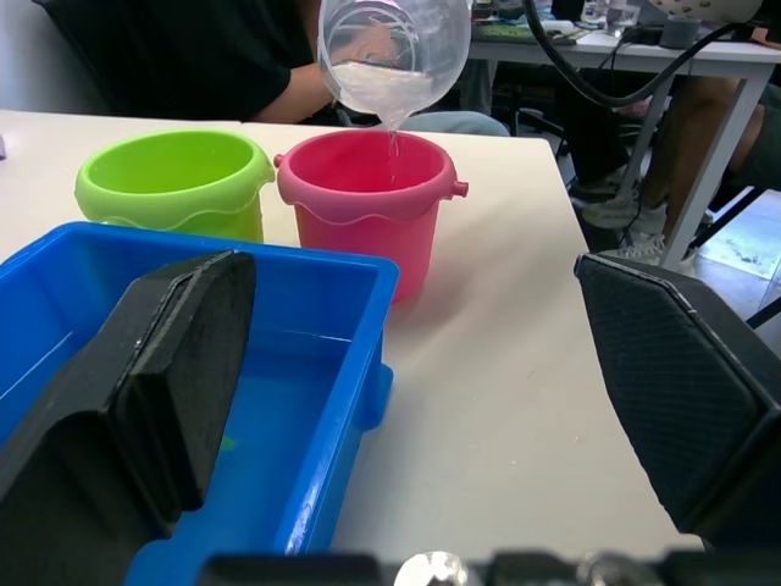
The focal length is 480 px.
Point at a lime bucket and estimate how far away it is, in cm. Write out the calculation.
Position in the image: (201, 198)
Opposite edges: (82, 167), (258, 188)
Span in pixels = √((258 − 82)² + (188 − 167)²) = 177 px
Physical span ≈ 11.2 cm
Distance from the camera = focal length × physical span ÷ span in pixels = 480 × 11.2 ÷ 177 = 30.4 cm
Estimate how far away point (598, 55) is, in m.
1.02
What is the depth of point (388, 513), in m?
0.21
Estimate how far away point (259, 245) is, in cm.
25.6
